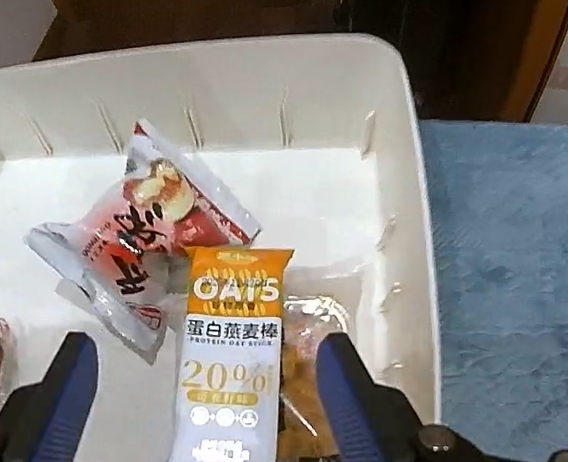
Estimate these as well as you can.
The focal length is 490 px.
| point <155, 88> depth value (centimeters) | 27.9 |
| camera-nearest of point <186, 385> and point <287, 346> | point <186, 385> |
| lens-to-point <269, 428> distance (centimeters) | 18.6 |
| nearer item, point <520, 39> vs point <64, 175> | point <64, 175> |
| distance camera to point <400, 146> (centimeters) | 23.9 |
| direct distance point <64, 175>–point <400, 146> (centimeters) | 23.7 |
